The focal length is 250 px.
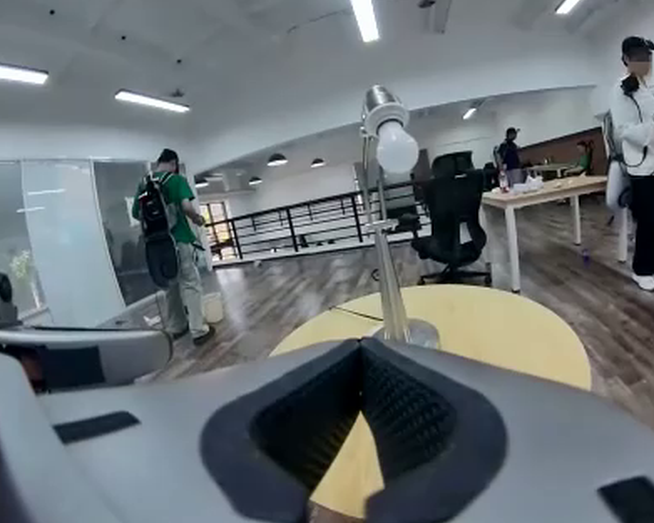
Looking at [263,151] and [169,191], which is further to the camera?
[263,151]

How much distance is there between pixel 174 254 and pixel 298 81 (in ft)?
11.73

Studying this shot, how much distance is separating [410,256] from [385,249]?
10.111ft

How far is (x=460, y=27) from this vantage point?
2657 millimetres

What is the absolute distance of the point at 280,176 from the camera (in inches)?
215.56

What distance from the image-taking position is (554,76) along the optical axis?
94.94 inches

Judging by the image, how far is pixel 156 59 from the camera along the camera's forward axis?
113.15 inches

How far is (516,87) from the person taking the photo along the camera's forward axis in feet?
8.99

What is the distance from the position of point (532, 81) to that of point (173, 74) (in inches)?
243.07

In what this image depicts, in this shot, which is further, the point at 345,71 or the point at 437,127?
the point at 437,127

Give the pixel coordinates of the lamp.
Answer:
(380,228)

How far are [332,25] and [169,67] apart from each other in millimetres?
2812

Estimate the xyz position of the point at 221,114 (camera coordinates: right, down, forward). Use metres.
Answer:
(-2.206, -2.860, 4.412)

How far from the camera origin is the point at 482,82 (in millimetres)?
2904

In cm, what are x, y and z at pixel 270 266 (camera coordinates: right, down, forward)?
(-102.0, 10.1, 457.4)

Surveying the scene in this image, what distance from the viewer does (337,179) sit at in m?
5.12

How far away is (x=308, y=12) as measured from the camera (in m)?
2.50

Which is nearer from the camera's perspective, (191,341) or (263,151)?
(191,341)
